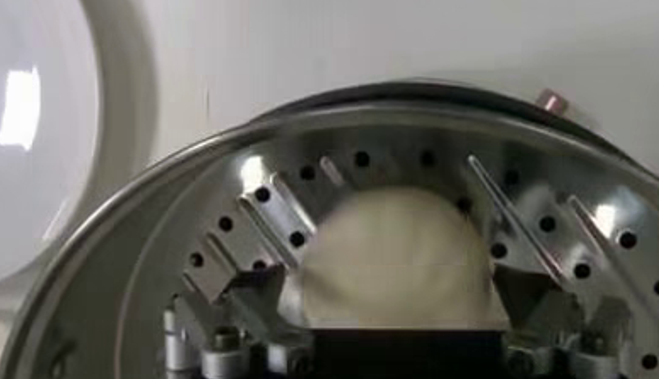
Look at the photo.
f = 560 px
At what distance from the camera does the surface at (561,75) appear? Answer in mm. 347
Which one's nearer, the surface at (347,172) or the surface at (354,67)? surface at (347,172)
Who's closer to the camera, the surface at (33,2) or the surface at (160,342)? surface at (160,342)
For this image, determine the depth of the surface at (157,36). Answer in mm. 392
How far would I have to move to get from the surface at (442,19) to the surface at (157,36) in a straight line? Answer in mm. 199
